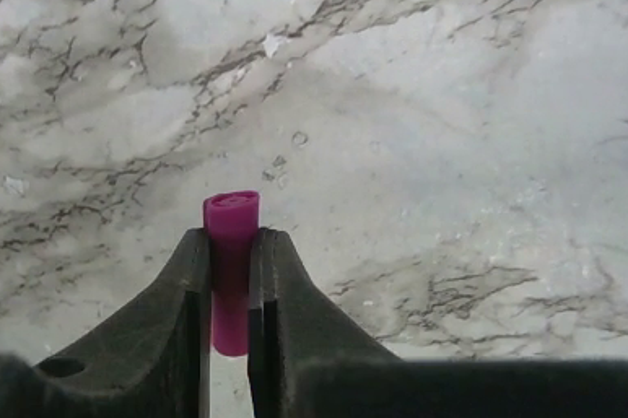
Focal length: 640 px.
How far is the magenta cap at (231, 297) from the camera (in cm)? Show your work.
Physical size ≈ 3.9 cm
Edges: (231, 192), (231, 357)
Size in pixels = 357 - 192 = 165 px
Distance = focal length · physical size / size in pixels = 640 · 3.9 / 165 = 15.1 cm
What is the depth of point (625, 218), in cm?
23.0
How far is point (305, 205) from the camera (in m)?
0.248
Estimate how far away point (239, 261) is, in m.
0.142
